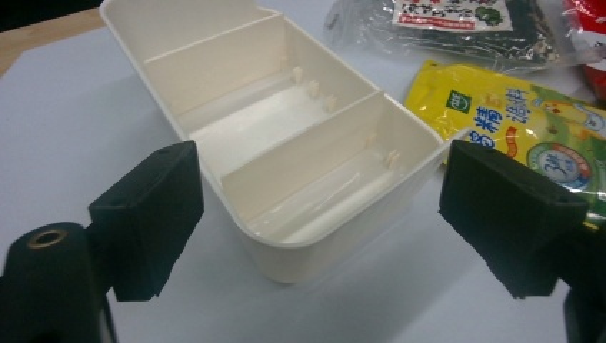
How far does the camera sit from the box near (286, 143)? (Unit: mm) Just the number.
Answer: 185
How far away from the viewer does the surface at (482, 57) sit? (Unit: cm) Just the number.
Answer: 31.3
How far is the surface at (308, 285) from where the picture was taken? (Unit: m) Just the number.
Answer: 0.195
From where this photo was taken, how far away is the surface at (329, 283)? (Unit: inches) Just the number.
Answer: 7.7
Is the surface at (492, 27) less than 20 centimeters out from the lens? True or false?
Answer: False.
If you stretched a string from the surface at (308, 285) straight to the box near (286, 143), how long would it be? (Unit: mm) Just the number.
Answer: 89
